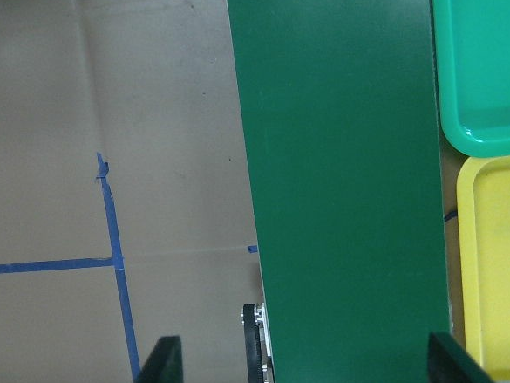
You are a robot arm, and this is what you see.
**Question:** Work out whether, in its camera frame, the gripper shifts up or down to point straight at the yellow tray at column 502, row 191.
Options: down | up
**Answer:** up

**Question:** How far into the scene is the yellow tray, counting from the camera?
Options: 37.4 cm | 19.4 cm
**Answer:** 37.4 cm

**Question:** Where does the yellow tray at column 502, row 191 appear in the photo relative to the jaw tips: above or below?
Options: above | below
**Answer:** above

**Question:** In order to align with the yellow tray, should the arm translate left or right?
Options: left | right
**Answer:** right

